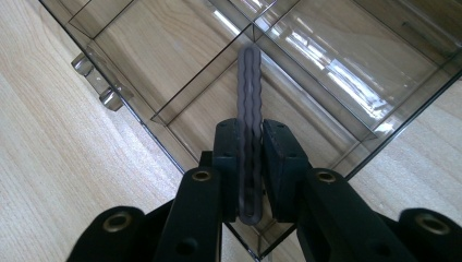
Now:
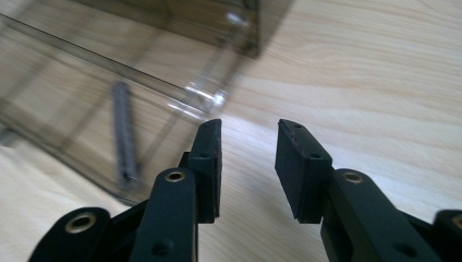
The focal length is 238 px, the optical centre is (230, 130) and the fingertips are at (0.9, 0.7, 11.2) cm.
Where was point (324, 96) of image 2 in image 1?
out of view
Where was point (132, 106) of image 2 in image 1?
[262, 93]
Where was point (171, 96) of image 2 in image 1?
[310, 93]
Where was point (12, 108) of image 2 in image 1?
[107, 39]
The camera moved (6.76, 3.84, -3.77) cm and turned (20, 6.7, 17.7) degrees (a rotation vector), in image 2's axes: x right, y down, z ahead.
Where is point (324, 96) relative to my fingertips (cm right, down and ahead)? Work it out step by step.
Same point in image 1: out of view, so can't triangulate
Estimated depth ≈ 14.8 cm
Right of the camera = (x − centre x) × depth ÷ focal length = (324 − 230) × 14.8 ÷ 238 = 5.8 cm
Down from the camera = (y − centre y) × depth ÷ focal length = (96 − 130) × 14.8 ÷ 238 = -2.1 cm
From the fingertips = (right, down, depth) − fingertips = (5.8, -2.1, 14.8) − (0.9, 0.7, 11.2) = (4.9, -2.8, 3.6) cm
Between the fingers? no
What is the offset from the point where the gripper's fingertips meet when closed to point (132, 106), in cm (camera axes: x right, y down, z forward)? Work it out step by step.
Same point in image 1: (262, 93)
Lens distortion: small
With the camera's turn undone = (262, 93) rotated by (-20, -6.7, -17.7) degrees = (234, 172)
Parallax in x = 234 − 132 = 102 px
Pixels from centre = 234 − 230 = 4 px
Depth = (focal length × move right − pixels from centre × move ahead) ÷ parallax = (238 × 6.76 − 4 × (-3.77)) ÷ 102 = (1608.88 − (-15.08)) ÷ 102 = 1623.96 ÷ 102 = 15.9 cm
Right of the camera = (x − centre x) × depth ÷ focal length = (132 − 230) × 15.9 ÷ 238 = -6.5 cm
Down from the camera = (y − centre y) × depth ÷ focal length = (106 − 130) × 15.9 ÷ 238 = -1.6 cm
From the fingertips = (right, down, depth) − fingertips = (-6.5, -1.6, 15.9) − (0.9, 0.7, 11.2) = (-7.4, -2.3, 4.7) cm
Between the fingers? no
